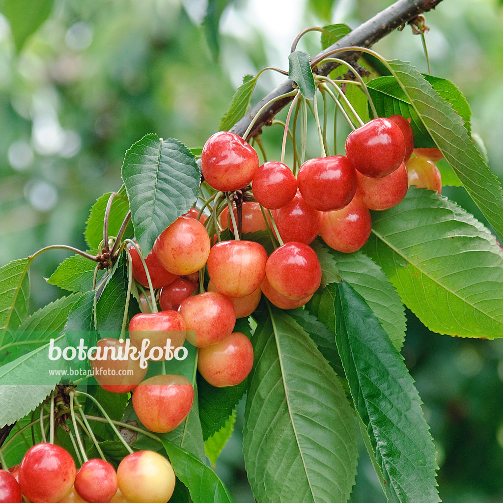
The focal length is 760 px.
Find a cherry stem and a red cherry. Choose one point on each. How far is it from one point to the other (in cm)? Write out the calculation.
Cherry stem: pixel (106, 418), depth ≈ 27.8 cm
Red cherry: pixel (163, 402), depth ≈ 26.6 cm
Offset across the image ≈ 2.4 cm
Depth offset = 27.8 - 26.6 = 1.2 cm
Total distance = sqrt(offset across the image^2 + depth offset^2) = sqrt(2.4^2 + 1.2^2) = 2.7 cm
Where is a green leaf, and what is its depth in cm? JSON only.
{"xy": [159, 185], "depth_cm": 27.5}
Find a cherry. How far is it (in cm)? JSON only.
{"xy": [237, 267], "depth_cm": 27.6}
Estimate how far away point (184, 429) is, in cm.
28.3
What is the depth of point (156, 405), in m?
0.266
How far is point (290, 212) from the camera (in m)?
0.293
